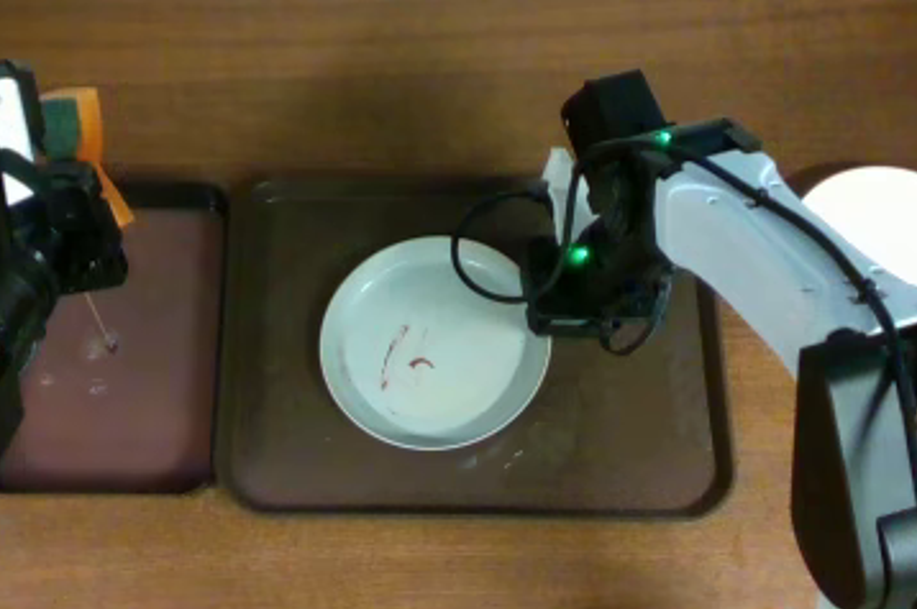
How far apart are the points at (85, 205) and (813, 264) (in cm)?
37.0
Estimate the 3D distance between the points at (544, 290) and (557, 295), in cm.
1.0
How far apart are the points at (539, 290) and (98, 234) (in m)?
0.33
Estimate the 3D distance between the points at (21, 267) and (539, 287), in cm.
37.6
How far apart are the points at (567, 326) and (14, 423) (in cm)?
42.4
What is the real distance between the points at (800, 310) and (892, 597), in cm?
13.1
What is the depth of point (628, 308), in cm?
83.8
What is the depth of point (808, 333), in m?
0.53
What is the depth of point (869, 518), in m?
0.49
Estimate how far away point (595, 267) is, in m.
0.79
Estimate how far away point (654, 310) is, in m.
0.84
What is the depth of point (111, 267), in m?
0.64
